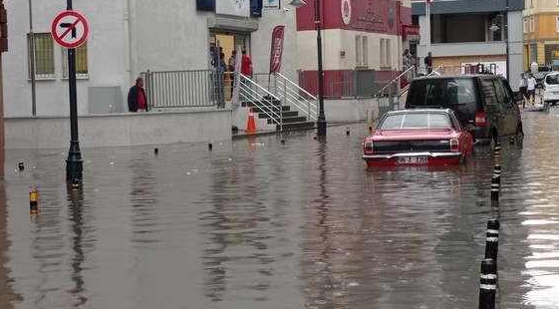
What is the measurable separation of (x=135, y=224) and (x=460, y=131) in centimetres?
1012

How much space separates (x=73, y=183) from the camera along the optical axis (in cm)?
2122

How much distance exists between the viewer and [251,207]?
17.2 m

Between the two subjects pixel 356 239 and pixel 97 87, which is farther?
pixel 97 87

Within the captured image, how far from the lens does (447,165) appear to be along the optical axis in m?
23.4

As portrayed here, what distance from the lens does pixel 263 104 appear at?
1728 inches

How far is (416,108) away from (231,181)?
6.45m

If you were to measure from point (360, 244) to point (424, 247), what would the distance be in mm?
747

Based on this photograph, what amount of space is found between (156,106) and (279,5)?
398 inches

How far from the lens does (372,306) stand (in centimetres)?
936

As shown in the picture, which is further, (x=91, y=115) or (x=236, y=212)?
(x=91, y=115)

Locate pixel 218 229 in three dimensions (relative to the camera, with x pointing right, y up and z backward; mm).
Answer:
(-724, -896, -14654)

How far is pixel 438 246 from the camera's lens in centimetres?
1260

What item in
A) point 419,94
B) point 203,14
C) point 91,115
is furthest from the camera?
point 203,14

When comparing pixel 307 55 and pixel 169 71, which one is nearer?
pixel 169 71

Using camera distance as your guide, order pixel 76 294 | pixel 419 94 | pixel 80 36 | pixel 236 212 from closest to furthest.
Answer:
pixel 76 294 < pixel 236 212 < pixel 80 36 < pixel 419 94

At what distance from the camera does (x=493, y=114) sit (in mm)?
28854

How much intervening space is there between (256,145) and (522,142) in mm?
7672

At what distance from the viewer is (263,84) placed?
46634 millimetres

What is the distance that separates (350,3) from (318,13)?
17.1 m

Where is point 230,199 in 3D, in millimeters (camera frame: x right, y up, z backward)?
(-737, -684, -18559)

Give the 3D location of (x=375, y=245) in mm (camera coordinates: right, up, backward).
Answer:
(997, -950, -12844)

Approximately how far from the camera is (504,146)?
30.4 metres
